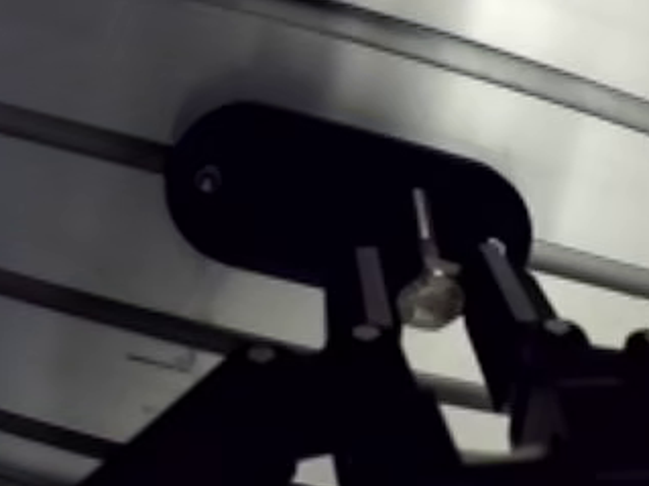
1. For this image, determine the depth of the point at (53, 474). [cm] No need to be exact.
The point at (53, 474) lies at roughly 25 centimeters from the camera.
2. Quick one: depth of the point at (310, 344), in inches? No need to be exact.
The camera sees the point at (310, 344) at a depth of 9 inches.
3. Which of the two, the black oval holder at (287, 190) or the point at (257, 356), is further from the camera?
Of the black oval holder at (287, 190) and the point at (257, 356), the more remote from the camera is the black oval holder at (287, 190).
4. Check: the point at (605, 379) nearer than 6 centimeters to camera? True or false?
false
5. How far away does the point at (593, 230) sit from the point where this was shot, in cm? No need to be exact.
Relative to the camera, the point at (593, 230) sits at a depth of 23 centimeters.
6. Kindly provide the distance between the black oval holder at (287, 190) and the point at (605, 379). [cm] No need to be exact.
Going straight from the black oval holder at (287, 190) to the point at (605, 379) covers 11 centimeters.
